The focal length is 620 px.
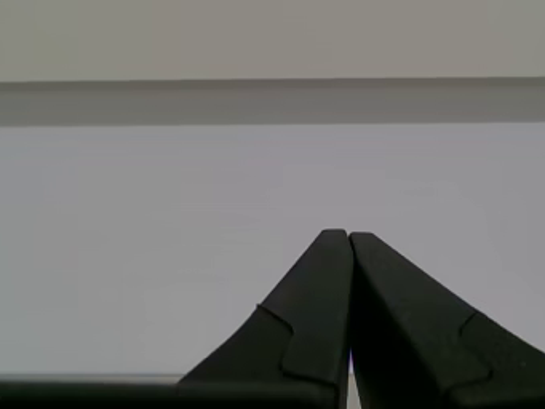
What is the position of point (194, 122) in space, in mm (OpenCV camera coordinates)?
(-61, -65, 484)

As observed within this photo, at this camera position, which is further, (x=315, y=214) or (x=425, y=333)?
(x=315, y=214)

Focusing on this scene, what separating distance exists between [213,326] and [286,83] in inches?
8.84

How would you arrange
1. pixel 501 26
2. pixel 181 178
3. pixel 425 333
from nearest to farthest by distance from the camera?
pixel 425 333
pixel 501 26
pixel 181 178

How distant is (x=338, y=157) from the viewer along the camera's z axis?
1.606 ft

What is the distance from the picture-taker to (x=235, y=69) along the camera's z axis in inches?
16.61

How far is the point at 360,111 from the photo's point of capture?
0.473 metres

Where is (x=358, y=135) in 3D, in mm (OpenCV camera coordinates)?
(68, -55, 481)

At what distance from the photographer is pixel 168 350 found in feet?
1.856

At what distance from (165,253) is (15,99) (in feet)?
0.564

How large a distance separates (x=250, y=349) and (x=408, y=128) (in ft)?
1.417

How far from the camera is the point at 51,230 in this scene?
0.527 meters

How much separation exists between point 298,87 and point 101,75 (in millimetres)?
144

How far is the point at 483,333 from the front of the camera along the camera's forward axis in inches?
2.71

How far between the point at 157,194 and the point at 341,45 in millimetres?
197

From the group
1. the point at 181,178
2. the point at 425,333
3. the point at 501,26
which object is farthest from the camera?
the point at 181,178

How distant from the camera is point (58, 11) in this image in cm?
41.4

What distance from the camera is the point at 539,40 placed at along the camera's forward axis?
1.328 ft

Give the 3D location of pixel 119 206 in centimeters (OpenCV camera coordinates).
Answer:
(-12.6, 0.1, 51.5)

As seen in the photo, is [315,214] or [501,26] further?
[315,214]

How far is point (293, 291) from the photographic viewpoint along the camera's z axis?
8.0cm

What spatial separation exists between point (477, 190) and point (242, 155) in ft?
0.627
